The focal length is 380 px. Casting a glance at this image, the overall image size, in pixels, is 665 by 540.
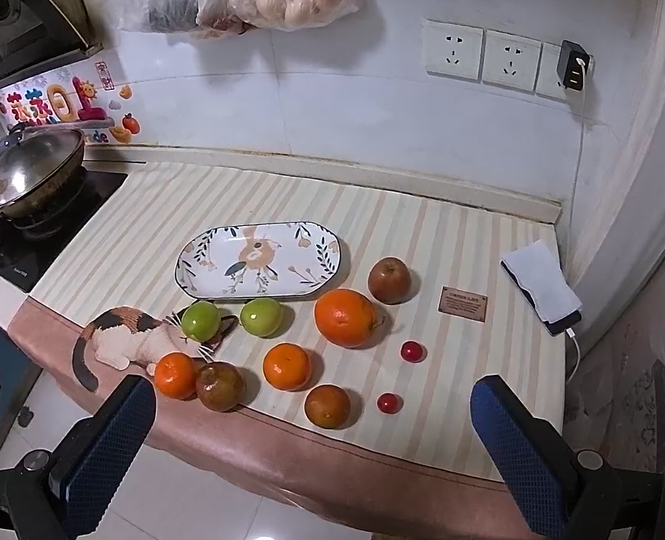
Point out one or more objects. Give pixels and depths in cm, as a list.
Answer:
- oval patterned plate (261, 259): 62.6 cm
- small brown card (463, 304): 55.2 cm
- cloth (544, 286): 54.0 cm

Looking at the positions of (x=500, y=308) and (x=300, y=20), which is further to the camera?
(x=500, y=308)

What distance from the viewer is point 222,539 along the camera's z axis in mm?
939

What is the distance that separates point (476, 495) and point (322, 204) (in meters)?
0.559

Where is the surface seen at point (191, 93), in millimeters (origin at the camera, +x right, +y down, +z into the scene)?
(-293, -373, 698)

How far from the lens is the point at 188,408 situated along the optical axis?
18.38 inches

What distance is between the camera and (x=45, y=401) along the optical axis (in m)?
1.231

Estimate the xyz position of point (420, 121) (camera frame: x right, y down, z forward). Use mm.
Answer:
(154, -255, 610)

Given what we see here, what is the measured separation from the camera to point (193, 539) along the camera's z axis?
933 mm

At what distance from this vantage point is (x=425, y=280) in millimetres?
586

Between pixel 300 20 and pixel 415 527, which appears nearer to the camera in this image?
pixel 415 527

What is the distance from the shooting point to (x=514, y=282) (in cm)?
57.0

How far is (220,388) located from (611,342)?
67.7 cm

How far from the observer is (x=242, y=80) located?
25.44 inches

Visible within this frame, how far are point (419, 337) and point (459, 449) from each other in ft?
0.553

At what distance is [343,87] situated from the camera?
0.604 meters

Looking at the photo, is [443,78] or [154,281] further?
[154,281]

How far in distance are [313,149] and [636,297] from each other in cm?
66.7
